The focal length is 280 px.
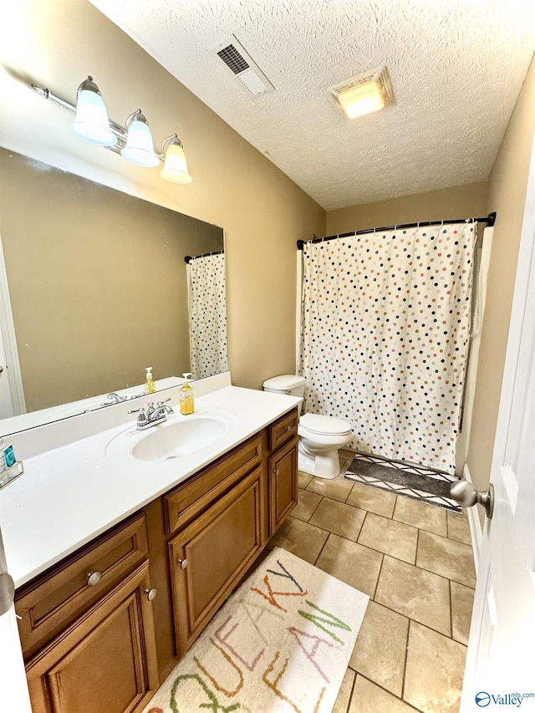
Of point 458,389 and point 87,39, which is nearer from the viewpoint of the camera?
point 87,39

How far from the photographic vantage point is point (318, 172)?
2262 mm

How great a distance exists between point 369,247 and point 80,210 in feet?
6.55

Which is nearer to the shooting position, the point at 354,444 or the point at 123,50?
the point at 123,50

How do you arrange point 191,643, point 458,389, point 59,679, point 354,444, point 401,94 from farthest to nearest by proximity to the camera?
point 354,444
point 458,389
point 401,94
point 191,643
point 59,679

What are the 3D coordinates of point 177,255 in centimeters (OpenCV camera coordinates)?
(-49, -55, 151)

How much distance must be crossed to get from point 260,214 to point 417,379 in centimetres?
177

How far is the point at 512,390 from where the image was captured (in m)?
0.60

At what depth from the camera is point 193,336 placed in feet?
5.35

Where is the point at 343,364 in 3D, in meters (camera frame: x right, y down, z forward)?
(0.69, 0.08, 2.53)

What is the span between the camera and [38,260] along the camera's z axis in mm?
997

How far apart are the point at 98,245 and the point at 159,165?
53 centimetres

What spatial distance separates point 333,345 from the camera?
255 cm

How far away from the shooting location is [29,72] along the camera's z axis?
948mm

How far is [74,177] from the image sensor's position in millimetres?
1082

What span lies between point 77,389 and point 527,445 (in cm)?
138

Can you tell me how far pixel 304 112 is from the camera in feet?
5.23

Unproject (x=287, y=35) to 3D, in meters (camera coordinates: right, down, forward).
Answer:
(0.08, -1.35, 1.17)

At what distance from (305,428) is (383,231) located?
5.54ft

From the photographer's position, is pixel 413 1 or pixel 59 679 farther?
pixel 413 1

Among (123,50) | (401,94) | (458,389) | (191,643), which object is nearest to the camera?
(191,643)

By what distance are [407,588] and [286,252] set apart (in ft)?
7.79

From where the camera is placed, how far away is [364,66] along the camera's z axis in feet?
4.29
